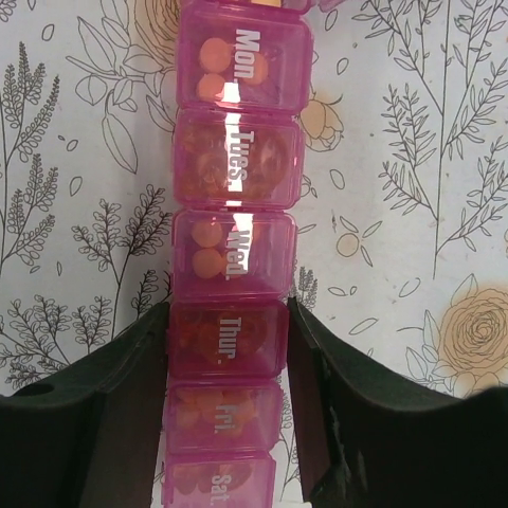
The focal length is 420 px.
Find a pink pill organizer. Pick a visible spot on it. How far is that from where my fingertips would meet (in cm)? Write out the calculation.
Where the fingertips would meet: at (229, 312), depth ≈ 14.9 cm
Pink pill organizer: at (203, 481), depth ≈ 14.3 cm
Ahead = object depth - fingertip depth = 14.3 - 14.9 = -0.6 cm
Right of the fingertips ≈ -0.9 cm
Down from the fingertips ≈ 5.8 cm
Total distance = √(ahead² + right² + down²) = √((-0.6)² + (-0.9)² + 5.8²) = 5.9 cm
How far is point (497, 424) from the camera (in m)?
0.035
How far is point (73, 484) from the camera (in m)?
0.064
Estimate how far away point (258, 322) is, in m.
0.134
